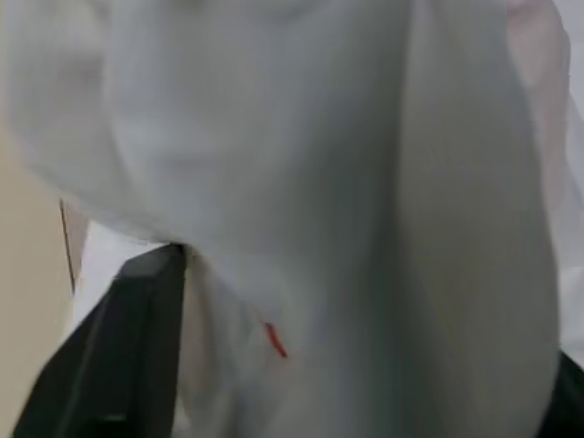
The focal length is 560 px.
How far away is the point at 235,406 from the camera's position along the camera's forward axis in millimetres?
84

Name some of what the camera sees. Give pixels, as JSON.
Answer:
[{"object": "shorts", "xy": [350, 207]}]

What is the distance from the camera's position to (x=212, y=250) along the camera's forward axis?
0.080m

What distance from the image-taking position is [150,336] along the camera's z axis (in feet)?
0.224

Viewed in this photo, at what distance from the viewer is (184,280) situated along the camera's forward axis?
8.3cm

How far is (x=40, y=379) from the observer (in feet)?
0.234

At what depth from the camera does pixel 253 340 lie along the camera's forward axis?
0.083 metres

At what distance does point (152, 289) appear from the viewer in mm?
74

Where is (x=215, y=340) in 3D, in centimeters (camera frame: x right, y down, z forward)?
(-1.2, 1.9, 8.7)

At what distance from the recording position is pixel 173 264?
7.9 cm
